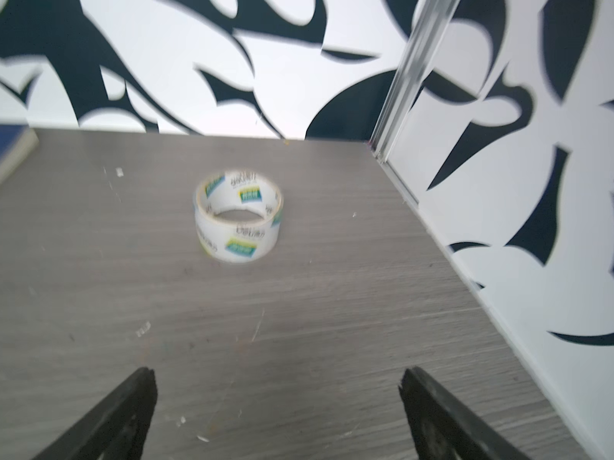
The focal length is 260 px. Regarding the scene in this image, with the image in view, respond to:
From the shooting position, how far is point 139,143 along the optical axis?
14.27 inches

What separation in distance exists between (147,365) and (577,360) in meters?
0.39

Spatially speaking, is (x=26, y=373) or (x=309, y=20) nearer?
(x=26, y=373)

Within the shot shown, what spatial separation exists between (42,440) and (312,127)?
498 mm

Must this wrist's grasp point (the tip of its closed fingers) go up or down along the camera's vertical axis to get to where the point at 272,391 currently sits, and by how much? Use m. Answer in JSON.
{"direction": "down", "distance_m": 0.062}

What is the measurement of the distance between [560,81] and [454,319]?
0.809ft

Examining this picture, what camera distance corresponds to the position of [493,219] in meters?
0.35

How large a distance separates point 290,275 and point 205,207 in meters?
0.11

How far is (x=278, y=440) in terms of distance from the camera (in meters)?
0.17

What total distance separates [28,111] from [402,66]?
59.9 cm

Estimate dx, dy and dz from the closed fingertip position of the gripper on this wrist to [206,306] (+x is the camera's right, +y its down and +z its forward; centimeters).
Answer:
(-7.9, 1.2, 12.8)

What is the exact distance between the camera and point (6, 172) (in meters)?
0.27

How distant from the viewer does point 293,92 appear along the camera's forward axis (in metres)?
0.45

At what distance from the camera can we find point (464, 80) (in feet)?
1.26

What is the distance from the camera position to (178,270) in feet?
0.78

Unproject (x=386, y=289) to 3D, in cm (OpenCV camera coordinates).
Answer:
(8.1, 5.9, 28.0)

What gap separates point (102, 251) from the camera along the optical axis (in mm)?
233

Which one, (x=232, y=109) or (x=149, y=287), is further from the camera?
(x=232, y=109)

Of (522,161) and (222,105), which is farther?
(222,105)

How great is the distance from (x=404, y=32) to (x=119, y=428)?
0.54 meters

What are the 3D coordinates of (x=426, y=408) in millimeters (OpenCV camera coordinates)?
(35, 49, 79)

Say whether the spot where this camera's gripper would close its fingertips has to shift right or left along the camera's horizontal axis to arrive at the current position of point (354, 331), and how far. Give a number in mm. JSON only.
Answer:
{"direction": "right", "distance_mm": 52}

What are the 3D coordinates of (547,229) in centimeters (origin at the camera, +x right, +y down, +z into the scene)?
(25.1, 0.0, 30.0)

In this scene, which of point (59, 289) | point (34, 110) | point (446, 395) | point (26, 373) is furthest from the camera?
point (34, 110)

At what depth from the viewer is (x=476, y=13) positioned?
368 mm

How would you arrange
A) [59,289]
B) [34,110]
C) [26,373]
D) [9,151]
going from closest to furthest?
1. [26,373]
2. [59,289]
3. [9,151]
4. [34,110]

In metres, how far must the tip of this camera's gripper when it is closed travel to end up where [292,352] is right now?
0.13
